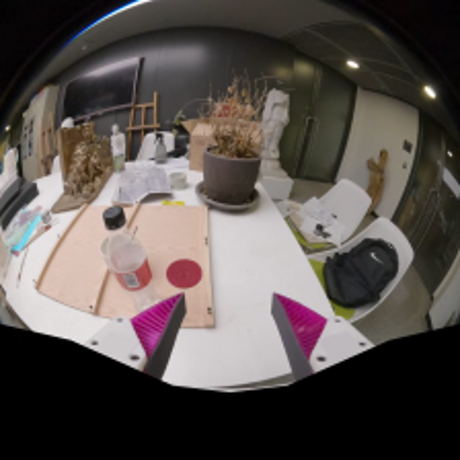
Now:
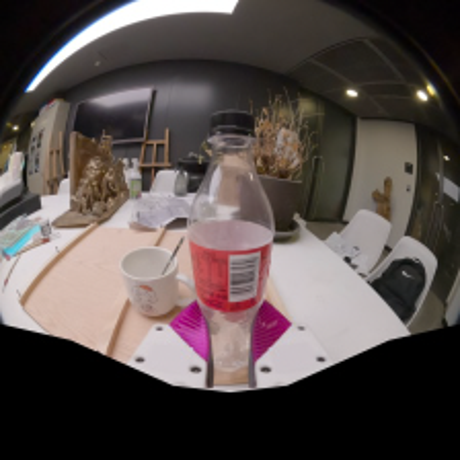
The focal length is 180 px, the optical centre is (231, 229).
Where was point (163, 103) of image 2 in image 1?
[151, 69]
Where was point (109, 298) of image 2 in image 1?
[98, 268]
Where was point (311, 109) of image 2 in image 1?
[308, 72]
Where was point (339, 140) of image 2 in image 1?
[337, 104]
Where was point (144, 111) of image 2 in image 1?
[132, 79]
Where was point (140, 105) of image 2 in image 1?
[128, 73]
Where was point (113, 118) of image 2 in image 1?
[102, 89]
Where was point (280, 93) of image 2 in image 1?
[274, 55]
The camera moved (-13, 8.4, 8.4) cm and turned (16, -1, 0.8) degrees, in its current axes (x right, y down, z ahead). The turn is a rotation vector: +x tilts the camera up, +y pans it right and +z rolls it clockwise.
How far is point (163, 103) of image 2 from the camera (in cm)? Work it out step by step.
Same point in image 1: (151, 69)
Lens distortion: too large to triangulate
Depth by eye: about 195.2 cm
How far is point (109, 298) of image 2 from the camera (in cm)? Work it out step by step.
Same point in image 1: (98, 268)
Lens distortion: too large to triangulate
Depth by eye: about 25.0 cm
